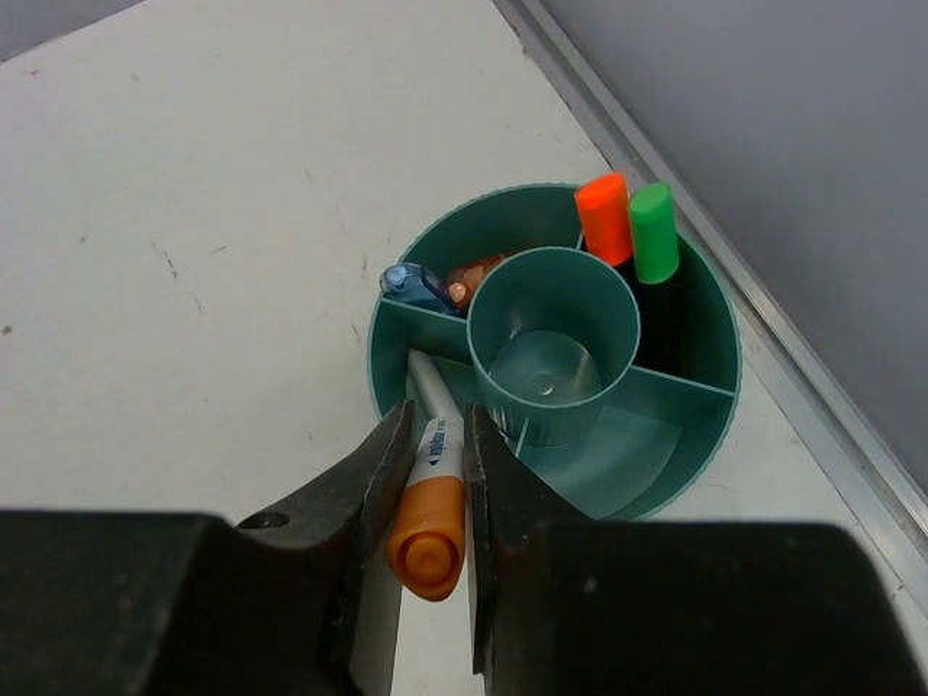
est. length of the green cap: 3.8 centimetres
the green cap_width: 1.7 centimetres
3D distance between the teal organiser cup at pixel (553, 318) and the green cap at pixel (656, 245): 7.5 centimetres
